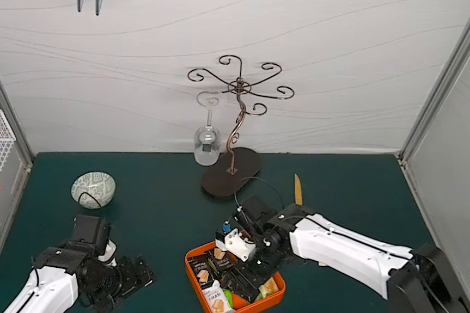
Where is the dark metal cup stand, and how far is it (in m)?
(235, 166), 1.166 m
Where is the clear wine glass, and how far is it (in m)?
(206, 143), 0.973 m
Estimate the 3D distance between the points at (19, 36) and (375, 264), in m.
0.942
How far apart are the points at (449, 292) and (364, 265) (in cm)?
10.4
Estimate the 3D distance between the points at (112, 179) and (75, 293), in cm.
56.0
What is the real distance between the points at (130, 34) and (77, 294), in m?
0.654
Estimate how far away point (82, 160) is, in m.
1.252
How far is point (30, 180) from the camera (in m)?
1.189
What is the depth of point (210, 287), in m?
0.922
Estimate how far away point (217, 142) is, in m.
0.963
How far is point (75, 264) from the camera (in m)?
0.595
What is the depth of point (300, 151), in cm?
127.3
